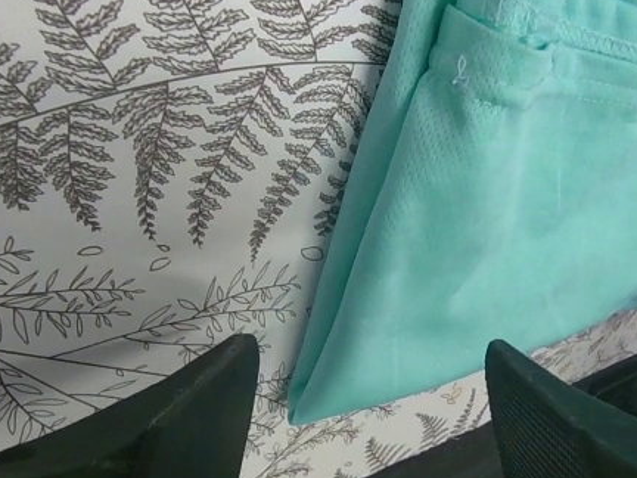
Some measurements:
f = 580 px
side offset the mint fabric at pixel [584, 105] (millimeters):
right 73
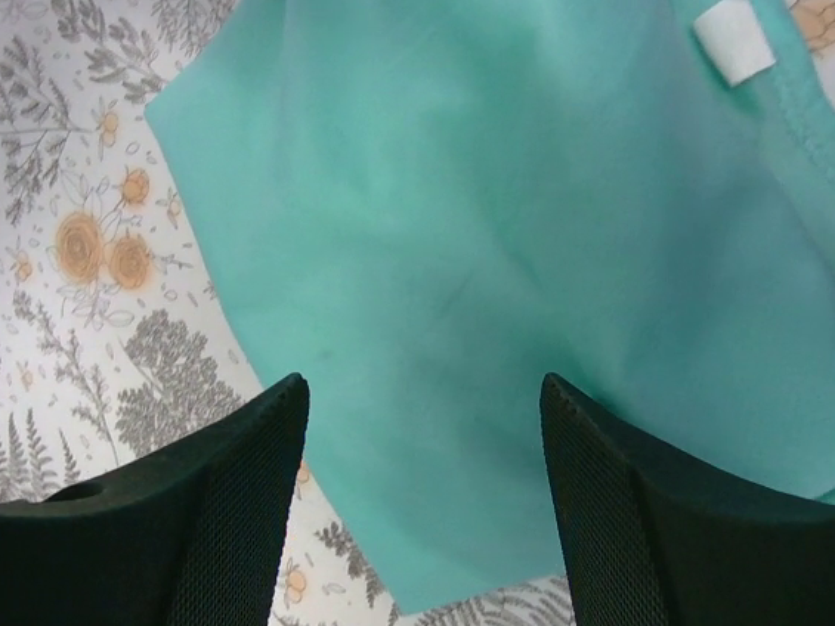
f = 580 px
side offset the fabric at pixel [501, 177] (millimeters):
right 23
